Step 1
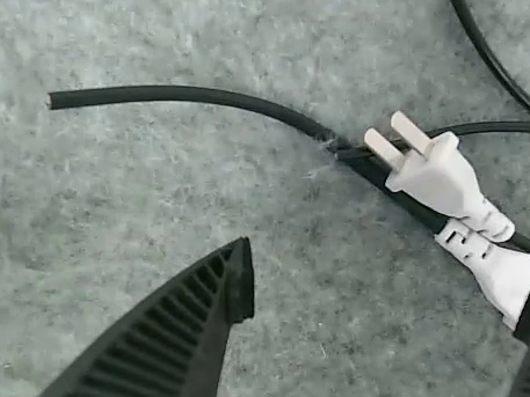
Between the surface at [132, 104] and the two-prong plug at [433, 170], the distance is 0.09 m.
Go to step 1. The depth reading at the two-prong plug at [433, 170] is 0.15 m.
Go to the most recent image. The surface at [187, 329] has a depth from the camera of 0.10 m.
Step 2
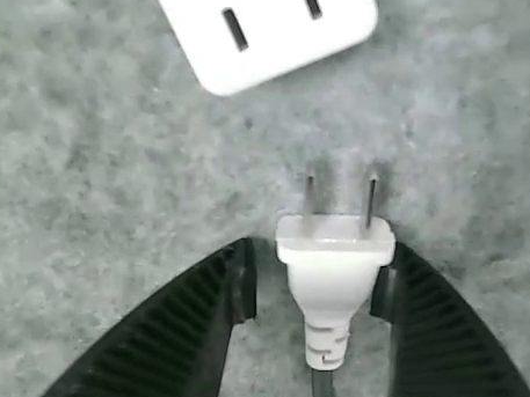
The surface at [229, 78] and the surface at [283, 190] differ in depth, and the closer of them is the surface at [229, 78].
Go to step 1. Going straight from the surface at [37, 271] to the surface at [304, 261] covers 0.08 m.
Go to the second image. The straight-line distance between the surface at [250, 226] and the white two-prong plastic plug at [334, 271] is 0.02 m.
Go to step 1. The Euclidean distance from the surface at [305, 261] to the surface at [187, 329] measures 0.07 m.
